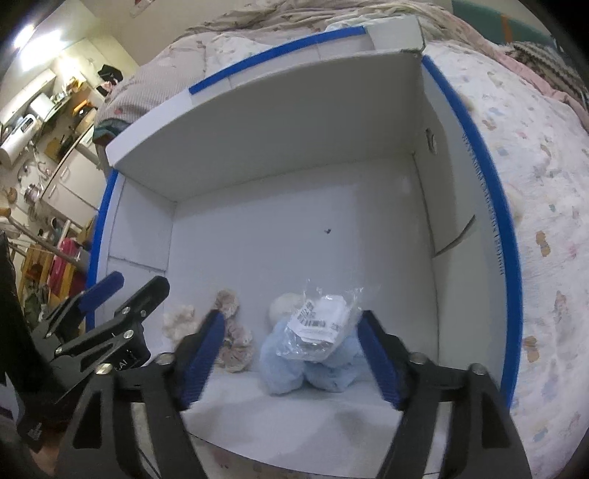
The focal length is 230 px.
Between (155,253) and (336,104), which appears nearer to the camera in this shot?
(336,104)

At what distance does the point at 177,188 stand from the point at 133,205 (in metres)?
0.066

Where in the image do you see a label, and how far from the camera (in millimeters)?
(320, 328), 151 millimeters

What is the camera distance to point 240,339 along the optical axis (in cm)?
20.1

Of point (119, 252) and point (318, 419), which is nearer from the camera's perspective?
point (318, 419)

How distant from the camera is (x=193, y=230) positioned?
0.912 feet

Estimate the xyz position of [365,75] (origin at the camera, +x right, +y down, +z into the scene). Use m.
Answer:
(0.051, -0.126, 0.115)

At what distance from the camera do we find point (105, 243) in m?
0.192

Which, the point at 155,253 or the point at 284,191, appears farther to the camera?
the point at 155,253

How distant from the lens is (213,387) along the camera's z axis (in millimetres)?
160

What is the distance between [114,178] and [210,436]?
284 mm

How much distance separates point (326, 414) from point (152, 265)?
268mm

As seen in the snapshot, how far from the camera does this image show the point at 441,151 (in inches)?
4.73

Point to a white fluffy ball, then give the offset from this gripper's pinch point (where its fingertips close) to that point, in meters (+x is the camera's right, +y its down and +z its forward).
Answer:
(285, 306), offset (-0.007, 0.003, 0.046)

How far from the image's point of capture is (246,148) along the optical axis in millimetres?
202

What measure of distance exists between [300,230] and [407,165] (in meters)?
0.128

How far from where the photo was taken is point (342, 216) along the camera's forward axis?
0.683ft

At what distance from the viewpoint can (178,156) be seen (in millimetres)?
204

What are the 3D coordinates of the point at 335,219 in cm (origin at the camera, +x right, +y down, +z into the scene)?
(4.1, -3.4, 21.0)
